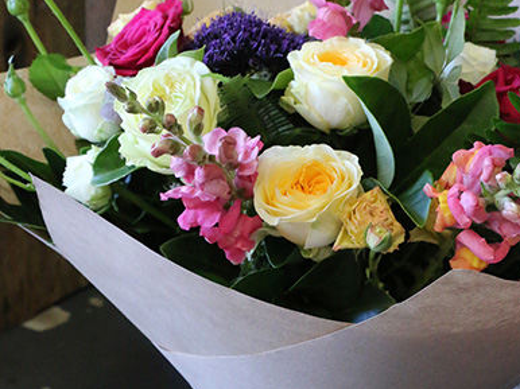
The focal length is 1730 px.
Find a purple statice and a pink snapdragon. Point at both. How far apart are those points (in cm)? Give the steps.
Purple statice: at (244, 45), depth ≈ 114.2 cm
Pink snapdragon: at (218, 190), depth ≈ 104.0 cm
Offset in the image plane ≈ 9.6 cm
Depth offset = 114.2 − 104.0 = 10.2 cm
Straight-line distance = √(offset in the image plane² + depth offset²) = √(9.6² + 10.2²) = 14.0 cm
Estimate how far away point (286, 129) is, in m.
1.116
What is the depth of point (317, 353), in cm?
109.4
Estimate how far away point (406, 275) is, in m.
1.172
